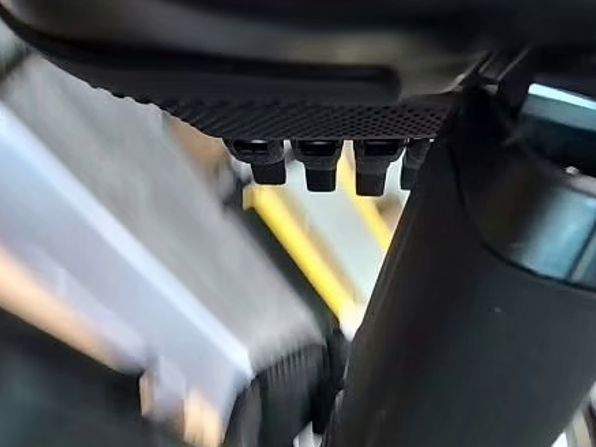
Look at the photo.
point <180, 344> z-depth: 60 centimetres.
depth reading for point <595, 37>: 5 centimetres.
point <506, 199> observed depth: 6 centimetres.
depth reading for point <107, 308>: 56 centimetres.
